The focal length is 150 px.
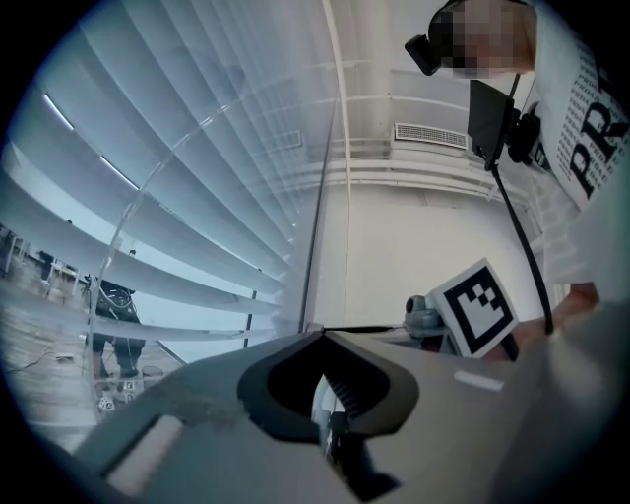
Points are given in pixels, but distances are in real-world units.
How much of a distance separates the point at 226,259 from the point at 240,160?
0.086 m

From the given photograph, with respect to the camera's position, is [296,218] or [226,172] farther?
[296,218]

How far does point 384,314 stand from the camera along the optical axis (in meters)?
1.248

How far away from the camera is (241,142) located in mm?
106

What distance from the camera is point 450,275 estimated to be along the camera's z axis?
4.265ft

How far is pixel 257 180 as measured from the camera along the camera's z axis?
0.413ft

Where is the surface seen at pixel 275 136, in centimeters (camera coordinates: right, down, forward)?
(-4.7, -12.9, 13.5)

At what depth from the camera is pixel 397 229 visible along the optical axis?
1.522 meters

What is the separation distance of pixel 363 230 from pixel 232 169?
5.108 feet

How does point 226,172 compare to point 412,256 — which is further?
point 412,256

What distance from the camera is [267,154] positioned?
0.429 feet

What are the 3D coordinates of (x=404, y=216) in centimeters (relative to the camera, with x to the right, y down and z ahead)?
(102.2, -44.5, 158.5)

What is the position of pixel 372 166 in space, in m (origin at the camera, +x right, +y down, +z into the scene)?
(0.527, -0.835, 1.259)

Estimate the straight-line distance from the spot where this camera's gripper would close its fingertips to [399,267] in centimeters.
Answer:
150.5

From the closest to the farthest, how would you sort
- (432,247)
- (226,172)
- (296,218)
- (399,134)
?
1. (226,172)
2. (296,218)
3. (399,134)
4. (432,247)

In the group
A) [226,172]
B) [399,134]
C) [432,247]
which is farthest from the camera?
[432,247]

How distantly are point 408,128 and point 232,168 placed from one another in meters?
1.748

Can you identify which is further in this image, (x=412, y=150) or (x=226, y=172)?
(x=412, y=150)

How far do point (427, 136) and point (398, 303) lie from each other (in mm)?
1692

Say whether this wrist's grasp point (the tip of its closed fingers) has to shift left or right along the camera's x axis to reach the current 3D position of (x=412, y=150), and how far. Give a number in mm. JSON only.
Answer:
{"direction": "right", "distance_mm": 965}

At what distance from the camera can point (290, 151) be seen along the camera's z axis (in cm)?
15.9

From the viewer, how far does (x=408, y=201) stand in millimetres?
1665

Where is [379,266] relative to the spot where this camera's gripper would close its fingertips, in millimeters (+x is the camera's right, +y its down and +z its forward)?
(600, 71, 1284)

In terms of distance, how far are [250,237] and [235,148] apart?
0.081m

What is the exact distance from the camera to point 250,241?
0.124 m

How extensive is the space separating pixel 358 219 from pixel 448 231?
1167 mm
